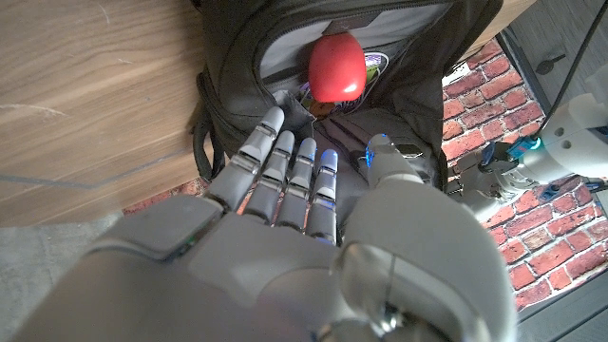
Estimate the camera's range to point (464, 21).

25.0 cm

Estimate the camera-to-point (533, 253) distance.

77.3 cm

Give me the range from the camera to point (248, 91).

19.2 cm

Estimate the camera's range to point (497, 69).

87.2 cm

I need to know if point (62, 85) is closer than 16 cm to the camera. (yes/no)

No

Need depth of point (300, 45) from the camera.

24.9 cm

